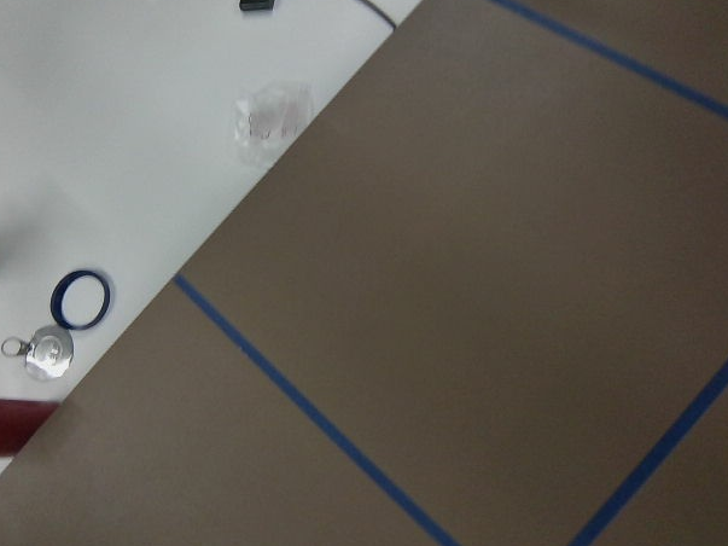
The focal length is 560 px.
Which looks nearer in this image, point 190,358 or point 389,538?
point 389,538

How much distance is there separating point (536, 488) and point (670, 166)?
266mm

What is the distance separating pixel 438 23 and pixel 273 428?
15.47 inches

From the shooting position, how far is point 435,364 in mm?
445

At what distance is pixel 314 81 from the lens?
64.7 cm

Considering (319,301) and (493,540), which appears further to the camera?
(319,301)

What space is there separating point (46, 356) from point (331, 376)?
1.301 ft

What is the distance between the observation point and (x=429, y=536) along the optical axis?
1.362 ft

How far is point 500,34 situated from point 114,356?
1.510 feet

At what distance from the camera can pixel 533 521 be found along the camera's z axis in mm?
401

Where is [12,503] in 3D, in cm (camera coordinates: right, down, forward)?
(-32.5, 21.3, 51.1)

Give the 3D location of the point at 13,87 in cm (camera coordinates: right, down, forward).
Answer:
(-49.1, -26.0, 77.6)

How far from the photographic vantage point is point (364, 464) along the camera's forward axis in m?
0.44

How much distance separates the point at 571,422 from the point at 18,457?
19.42 inches

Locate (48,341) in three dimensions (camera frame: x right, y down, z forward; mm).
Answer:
(-374, 81, 659)

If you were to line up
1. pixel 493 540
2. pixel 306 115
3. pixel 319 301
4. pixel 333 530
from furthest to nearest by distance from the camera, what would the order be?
pixel 306 115 → pixel 319 301 → pixel 333 530 → pixel 493 540

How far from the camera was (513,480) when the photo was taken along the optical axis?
16.17 inches

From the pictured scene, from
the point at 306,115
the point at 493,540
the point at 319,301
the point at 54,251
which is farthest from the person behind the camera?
the point at 54,251

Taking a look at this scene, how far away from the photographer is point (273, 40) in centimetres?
67.8

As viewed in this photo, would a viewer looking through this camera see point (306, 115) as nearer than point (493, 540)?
No

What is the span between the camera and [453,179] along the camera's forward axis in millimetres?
480

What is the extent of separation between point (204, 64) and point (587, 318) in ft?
1.78

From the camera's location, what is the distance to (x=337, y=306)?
47.8 cm
